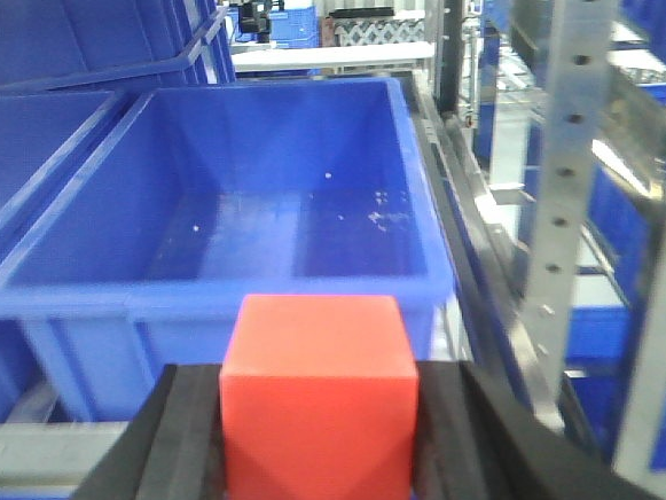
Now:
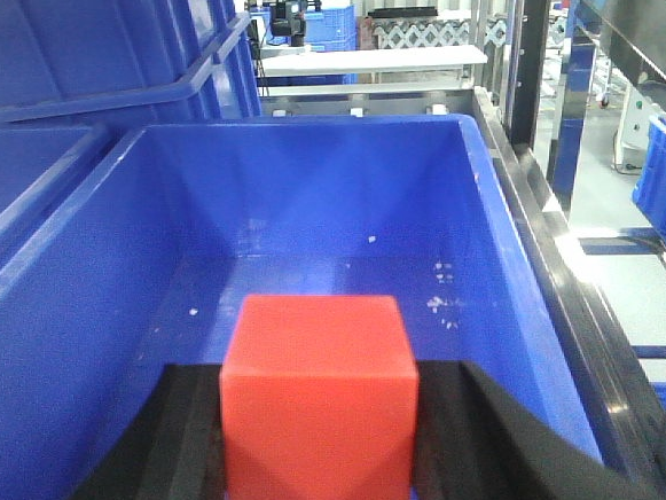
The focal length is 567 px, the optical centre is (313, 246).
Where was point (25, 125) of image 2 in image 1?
[60, 91]
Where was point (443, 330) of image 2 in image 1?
[379, 234]
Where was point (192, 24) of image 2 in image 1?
[185, 13]
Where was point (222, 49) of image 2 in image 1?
[208, 34]
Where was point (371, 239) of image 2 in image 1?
[328, 175]
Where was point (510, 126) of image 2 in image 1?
[438, 98]
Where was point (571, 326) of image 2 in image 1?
[467, 223]
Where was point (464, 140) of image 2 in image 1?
[389, 96]
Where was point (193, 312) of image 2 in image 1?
[195, 228]
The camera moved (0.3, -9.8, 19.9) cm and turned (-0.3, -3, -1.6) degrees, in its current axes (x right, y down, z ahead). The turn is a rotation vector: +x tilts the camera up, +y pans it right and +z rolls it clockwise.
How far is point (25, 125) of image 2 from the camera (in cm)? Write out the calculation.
Match in image 1: (60, 91)
Lens distortion: small
Corrected for the turn = (60, 91) rotated by (0.3, 3, 1.6) degrees = (99, 85)
Parallax in x = 99 - 25 = 74 px
Pixels from centre = 99 - 313 = -214 px
Depth = (focal length * move right - pixels from centre * move ahead) / parallax = (567 * 0.3 - (-214) * 19.9) / 74 = (170.1 - (-4258.6)) / 74 = 4428.7 / 74 = 59.8 cm
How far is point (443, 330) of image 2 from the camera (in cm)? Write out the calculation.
Match in image 1: (379, 234)
Lens distortion: small
Corrected for the turn = (379, 234) rotated by (0.3, 3, 1.6) degrees = (410, 233)
Parallax in y = 233 - 330 = -97 px
Pixels from centre = 233 - 246 = -13 px
Depth = (focal length * move down - pixels from centre * move ahead) / parallax = (567 * (-9.8) - (-13) * 19.9) / (-97) = (-5556.6 - (-258.7)) / (-97) = -5297.9 / (-97) = 54.6 cm
